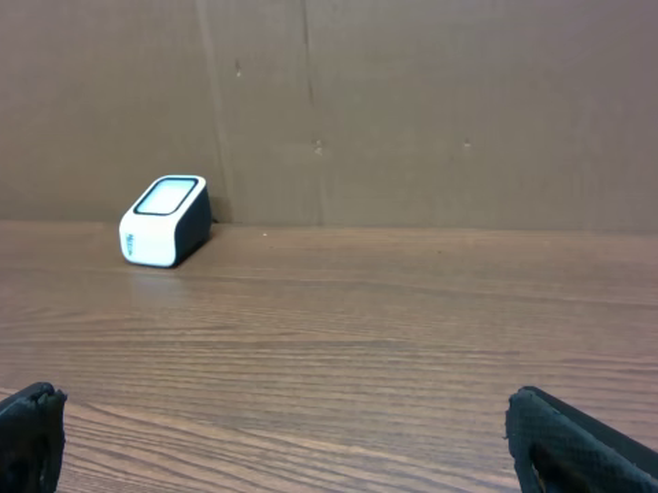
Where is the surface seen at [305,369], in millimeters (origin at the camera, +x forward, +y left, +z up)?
(378, 21, -104)

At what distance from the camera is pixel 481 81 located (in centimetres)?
52.9

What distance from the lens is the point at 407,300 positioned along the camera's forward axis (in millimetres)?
462

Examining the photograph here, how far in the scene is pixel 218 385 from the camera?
366 millimetres

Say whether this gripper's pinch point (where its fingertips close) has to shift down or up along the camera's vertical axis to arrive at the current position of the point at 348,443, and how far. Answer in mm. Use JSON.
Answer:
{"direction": "down", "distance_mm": 101}

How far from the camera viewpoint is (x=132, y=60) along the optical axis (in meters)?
0.617

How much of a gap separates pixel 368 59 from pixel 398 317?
316mm

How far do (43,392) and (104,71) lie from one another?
2.244 ft

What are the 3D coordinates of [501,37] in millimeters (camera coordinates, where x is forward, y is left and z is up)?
(505, -190, 233)

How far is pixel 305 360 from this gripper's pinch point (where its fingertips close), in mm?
302

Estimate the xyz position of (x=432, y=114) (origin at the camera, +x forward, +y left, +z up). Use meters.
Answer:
(0.557, -0.126, 0.163)

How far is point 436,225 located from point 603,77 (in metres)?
0.247

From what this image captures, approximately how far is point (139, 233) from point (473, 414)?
439 mm

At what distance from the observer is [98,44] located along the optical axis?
2.033ft

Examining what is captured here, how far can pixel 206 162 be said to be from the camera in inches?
25.98

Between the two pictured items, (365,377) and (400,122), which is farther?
(400,122)

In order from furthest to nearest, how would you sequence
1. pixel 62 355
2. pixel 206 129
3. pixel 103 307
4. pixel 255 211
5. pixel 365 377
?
pixel 255 211, pixel 206 129, pixel 103 307, pixel 62 355, pixel 365 377

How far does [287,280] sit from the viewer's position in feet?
1.695

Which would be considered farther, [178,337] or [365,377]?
[178,337]

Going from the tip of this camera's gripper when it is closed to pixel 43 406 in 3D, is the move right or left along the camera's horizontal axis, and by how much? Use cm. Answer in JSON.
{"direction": "left", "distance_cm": 4.9}

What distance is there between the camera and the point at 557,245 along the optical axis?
1.800 ft

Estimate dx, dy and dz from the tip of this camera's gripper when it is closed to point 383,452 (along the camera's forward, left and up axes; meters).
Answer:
(0.205, -0.043, -0.103)

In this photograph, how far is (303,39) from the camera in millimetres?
551

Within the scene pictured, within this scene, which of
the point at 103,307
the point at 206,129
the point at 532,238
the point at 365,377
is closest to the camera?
the point at 365,377

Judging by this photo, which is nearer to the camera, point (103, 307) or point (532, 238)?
point (103, 307)

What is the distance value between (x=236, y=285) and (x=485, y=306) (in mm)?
270

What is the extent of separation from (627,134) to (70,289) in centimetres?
68.2
